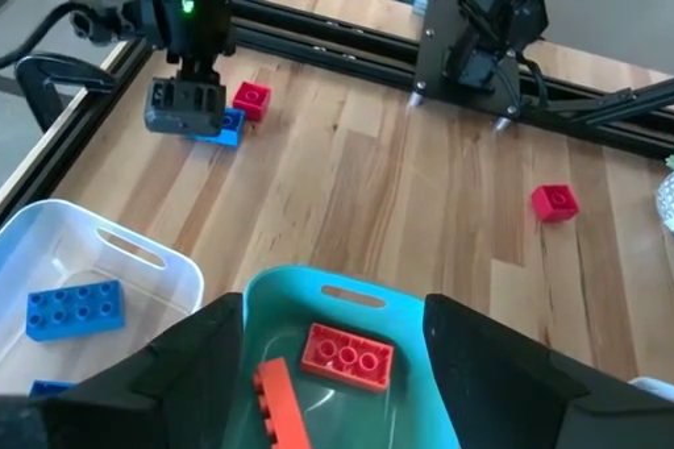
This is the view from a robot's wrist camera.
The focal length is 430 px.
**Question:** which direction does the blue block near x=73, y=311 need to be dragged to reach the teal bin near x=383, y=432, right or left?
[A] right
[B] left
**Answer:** A

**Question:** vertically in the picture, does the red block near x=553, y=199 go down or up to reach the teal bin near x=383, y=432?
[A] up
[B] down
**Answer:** B

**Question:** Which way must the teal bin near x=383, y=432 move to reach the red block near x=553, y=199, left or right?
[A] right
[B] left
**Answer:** A

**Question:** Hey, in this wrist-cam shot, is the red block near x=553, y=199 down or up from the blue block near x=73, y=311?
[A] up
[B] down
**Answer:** A

